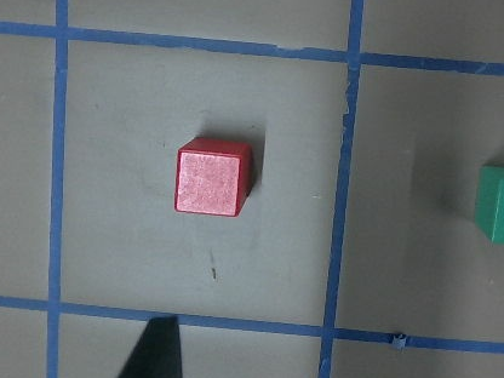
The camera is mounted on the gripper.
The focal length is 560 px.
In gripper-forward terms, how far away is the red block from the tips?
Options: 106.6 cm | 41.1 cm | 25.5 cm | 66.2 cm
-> 25.5 cm
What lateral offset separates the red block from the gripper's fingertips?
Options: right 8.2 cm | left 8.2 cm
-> left 8.2 cm
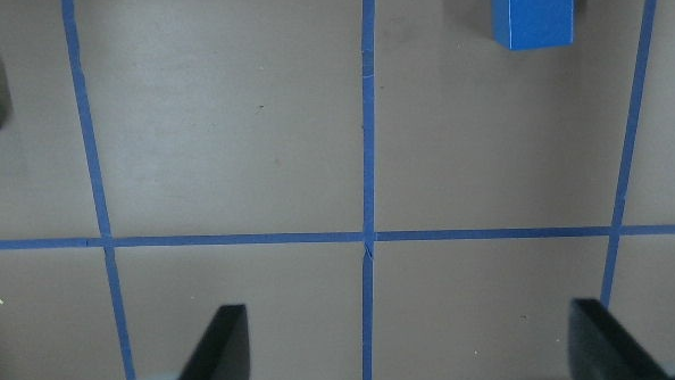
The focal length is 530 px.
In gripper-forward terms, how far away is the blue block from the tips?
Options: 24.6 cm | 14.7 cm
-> 24.6 cm
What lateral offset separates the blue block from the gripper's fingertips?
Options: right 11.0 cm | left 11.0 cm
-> right 11.0 cm
